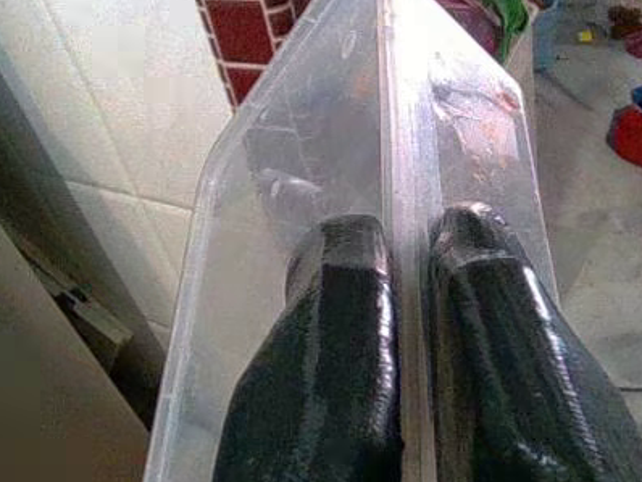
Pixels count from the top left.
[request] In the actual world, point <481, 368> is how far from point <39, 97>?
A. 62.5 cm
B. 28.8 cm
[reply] A.
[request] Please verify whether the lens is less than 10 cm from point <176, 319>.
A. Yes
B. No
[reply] B.
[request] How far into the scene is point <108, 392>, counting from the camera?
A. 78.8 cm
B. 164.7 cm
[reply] A.
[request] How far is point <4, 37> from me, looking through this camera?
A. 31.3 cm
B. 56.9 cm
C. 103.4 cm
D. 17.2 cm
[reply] B.
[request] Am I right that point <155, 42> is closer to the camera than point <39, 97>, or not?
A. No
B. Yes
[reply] B.
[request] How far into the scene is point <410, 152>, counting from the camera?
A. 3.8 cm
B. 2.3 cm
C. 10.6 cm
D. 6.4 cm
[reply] C.
